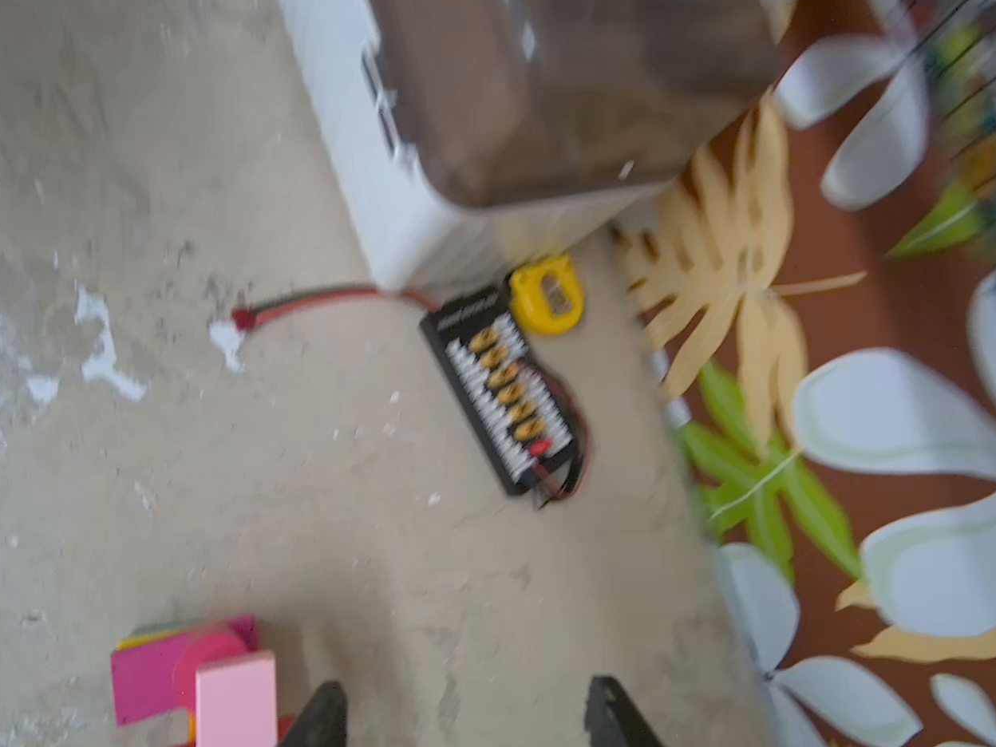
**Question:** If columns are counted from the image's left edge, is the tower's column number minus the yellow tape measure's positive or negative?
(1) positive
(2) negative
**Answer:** (2)

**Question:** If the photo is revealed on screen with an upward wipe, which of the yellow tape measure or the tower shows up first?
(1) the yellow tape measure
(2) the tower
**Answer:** (2)

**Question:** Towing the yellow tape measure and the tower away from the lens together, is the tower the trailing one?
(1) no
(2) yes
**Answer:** (2)

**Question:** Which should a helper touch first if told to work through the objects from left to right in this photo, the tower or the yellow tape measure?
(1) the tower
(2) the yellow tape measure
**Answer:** (1)

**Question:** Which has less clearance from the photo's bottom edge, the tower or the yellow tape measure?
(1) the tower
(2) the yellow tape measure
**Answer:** (1)

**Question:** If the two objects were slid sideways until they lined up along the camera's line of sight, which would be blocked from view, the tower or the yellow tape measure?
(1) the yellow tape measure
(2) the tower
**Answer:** (1)

